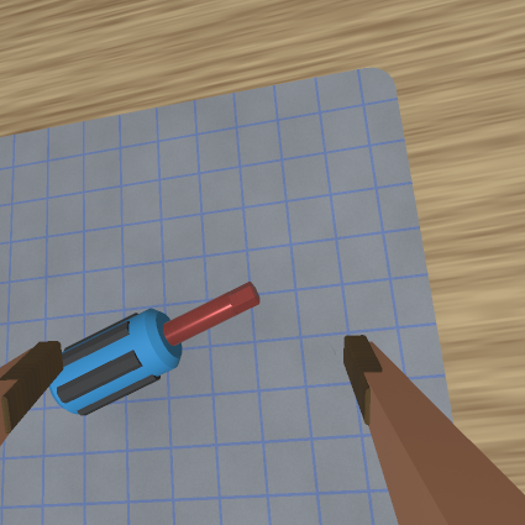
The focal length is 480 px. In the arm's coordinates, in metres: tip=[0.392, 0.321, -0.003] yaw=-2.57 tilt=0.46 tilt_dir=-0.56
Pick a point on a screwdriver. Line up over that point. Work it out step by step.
Screwdriver: at (137, 351)
Spot straight below the gripper: (256, 347)
Error right in the picture ≈ -0.039 m
Error up in the picture ≈ 0.000 m
Picture right, in the arm's axes = (cos(yaw), sin(yaw)) = (cos(-2.57), sin(-2.57)) = (-0.841, -0.541)
Picture up, in the arm's axes = (-sin(yaw), cos(yaw)) = (0.541, -0.841)
Move = error right · picture right + error up · picture up = -0.039 · (-0.841, -0.541) + 0.000 · (0.541, -0.841) = (0.033, 0.021) m
Goal = tip + move = (0.392, 0.321) + (0.033, 0.021) = (0.425, 0.342) m
Distance to move = √(0.033² + 0.021²) = 0.039 m
Lined up already (within 0.02 m)? 0.039 ≥ 0.02, so no
